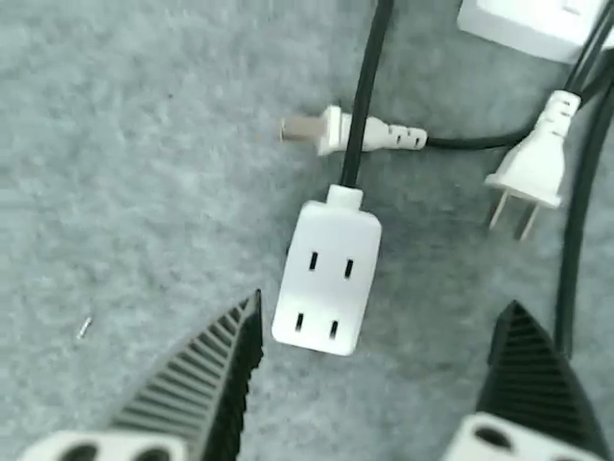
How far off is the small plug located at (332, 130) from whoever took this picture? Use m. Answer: 0.147 m
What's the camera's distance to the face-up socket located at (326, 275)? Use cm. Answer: 14.1 cm
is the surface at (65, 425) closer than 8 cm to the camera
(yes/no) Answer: no
